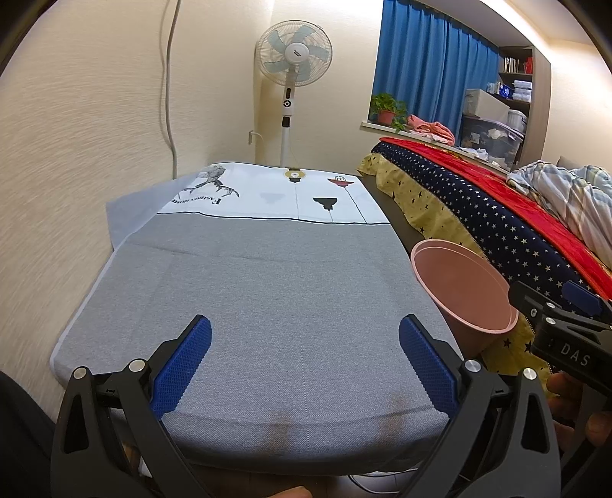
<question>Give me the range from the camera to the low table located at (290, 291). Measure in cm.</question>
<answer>It's 28.2 centimeters away.</answer>
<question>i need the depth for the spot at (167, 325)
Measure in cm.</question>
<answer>Approximately 20.9 centimeters.</answer>
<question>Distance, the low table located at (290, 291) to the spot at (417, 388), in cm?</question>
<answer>My estimate is 18.1 centimeters.</answer>
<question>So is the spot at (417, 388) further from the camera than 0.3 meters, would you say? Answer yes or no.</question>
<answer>no</answer>
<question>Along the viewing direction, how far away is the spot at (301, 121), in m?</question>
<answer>About 1.460 meters from the camera.</answer>
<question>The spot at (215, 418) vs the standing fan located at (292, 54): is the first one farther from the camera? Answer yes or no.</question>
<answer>no</answer>
